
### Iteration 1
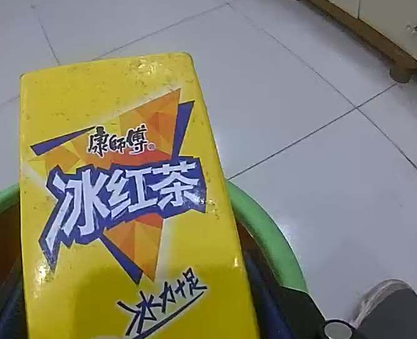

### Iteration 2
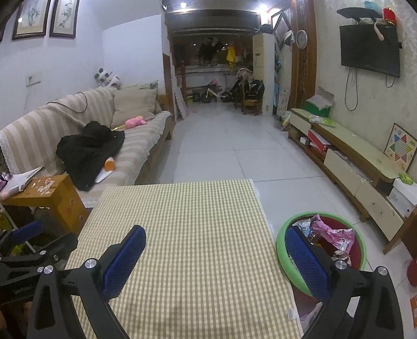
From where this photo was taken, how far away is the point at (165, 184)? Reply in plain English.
Around 59.1 centimetres.
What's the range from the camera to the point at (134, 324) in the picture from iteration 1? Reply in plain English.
Looks like 8.9 centimetres.
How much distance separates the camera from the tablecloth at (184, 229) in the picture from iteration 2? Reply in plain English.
Depth: 42.2 centimetres.
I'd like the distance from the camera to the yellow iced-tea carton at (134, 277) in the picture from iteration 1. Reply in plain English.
Around 9.3 centimetres.
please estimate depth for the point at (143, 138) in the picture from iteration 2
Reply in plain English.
About 120.4 centimetres from the camera.
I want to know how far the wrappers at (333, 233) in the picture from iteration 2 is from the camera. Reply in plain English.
35.3 centimetres from the camera.
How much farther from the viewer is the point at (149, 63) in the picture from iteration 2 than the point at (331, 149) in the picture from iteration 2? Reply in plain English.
Just about 53.2 centimetres.
